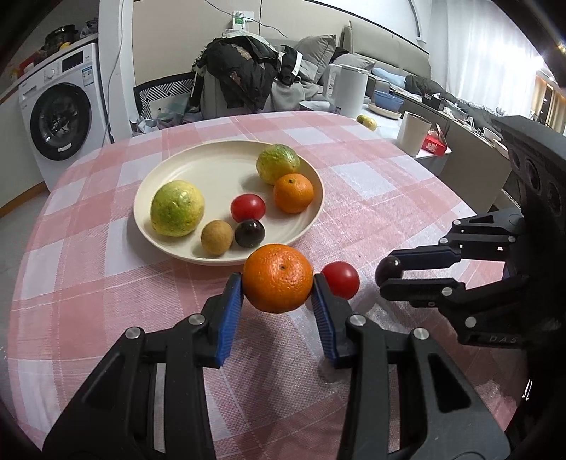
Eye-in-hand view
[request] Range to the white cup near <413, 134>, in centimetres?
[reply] ~54.7 centimetres
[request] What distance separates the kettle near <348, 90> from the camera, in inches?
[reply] ~28.4 inches
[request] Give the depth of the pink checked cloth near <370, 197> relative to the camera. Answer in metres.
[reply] ~0.256 metres
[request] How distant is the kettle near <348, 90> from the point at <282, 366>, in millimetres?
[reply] ~910 millimetres
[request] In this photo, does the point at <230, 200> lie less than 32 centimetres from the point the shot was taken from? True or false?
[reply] true
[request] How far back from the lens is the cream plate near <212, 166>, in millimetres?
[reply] ~265 millimetres
